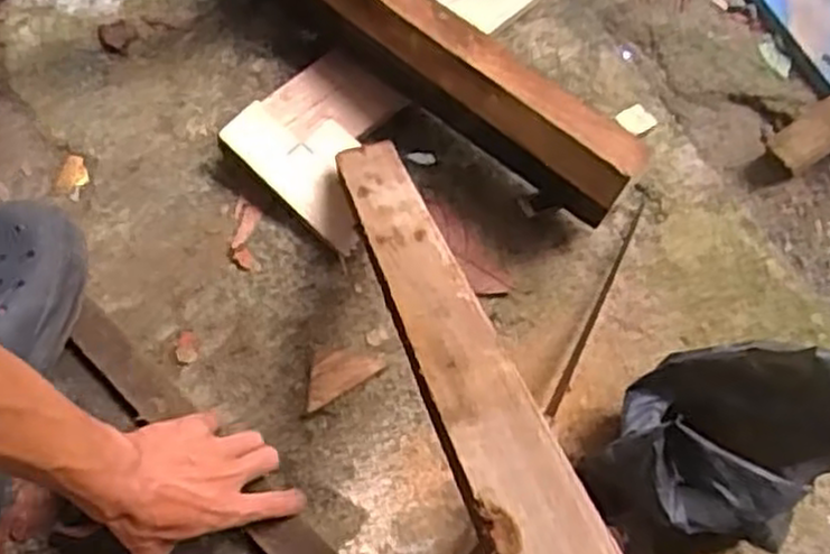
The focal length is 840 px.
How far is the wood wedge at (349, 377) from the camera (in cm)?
78.1
